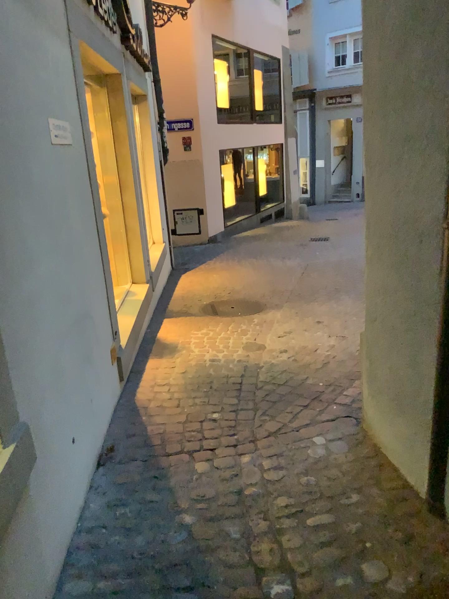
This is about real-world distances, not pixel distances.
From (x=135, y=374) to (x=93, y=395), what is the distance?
1041mm

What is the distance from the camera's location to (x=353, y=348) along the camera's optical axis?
3.64 meters

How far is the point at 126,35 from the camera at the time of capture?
15.4 ft

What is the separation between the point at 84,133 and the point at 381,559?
8.26ft

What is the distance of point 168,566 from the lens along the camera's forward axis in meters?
1.77

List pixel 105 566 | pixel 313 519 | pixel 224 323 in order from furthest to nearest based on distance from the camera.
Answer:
1. pixel 224 323
2. pixel 313 519
3. pixel 105 566

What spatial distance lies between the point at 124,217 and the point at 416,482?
341 centimetres

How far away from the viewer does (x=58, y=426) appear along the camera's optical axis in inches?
73.1

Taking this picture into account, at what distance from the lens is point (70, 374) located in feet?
6.95

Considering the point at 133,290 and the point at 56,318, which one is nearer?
the point at 56,318

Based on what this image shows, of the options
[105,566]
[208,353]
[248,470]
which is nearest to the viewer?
[105,566]

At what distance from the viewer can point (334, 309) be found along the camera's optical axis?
15.6 feet

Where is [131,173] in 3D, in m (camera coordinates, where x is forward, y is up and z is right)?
(4.71, 1.14, -0.88)

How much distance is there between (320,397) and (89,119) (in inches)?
96.7

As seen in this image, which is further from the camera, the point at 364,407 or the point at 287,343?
the point at 287,343

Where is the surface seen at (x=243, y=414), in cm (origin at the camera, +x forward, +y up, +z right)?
(291, -71, 12)

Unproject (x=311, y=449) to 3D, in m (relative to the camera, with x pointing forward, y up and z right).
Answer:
(2.46, -0.77, 0.43)

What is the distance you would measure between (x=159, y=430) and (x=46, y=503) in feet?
3.77

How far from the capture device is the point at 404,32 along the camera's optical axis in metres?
1.75

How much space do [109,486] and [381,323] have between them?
4.70 ft

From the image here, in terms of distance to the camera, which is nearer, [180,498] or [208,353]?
[180,498]

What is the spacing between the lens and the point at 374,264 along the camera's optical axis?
2.25m

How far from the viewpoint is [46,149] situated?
2.04 metres
